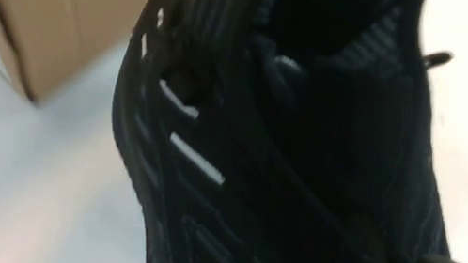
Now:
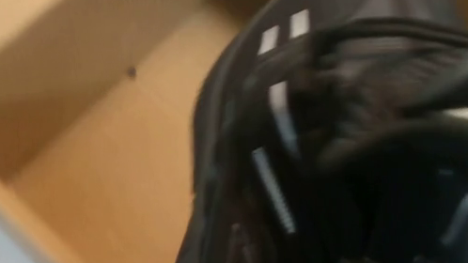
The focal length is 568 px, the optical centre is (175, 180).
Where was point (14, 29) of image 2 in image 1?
out of view
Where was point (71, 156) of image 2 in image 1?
out of view
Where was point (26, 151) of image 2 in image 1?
out of view
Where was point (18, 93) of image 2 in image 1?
out of view
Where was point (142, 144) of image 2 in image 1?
out of view
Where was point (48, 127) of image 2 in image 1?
out of view
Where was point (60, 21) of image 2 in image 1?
out of view
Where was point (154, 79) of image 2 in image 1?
out of view
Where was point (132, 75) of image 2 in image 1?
out of view
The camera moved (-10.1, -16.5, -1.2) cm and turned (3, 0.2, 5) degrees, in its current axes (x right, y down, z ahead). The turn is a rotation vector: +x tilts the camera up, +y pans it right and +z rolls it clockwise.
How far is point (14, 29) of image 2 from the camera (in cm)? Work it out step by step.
Match in image 1: out of view, so can't triangulate
Depth: about 31.2 cm
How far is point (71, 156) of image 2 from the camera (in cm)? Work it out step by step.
Match in image 1: out of view, so can't triangulate
Depth: about 41.9 cm
